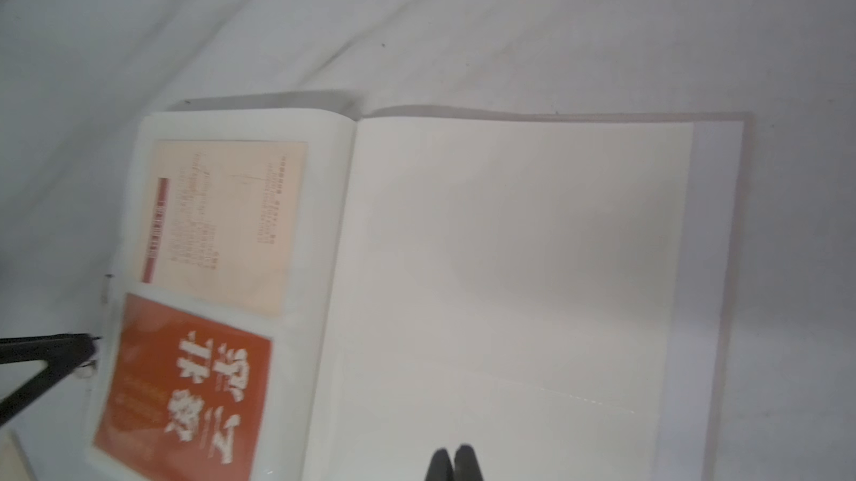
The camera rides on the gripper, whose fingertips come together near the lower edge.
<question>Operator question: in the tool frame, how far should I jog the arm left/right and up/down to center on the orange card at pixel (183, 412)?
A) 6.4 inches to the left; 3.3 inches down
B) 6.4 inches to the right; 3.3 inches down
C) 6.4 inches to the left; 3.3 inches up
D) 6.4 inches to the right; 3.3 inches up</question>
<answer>A)</answer>
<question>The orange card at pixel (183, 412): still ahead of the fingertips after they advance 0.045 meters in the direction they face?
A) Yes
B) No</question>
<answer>A)</answer>
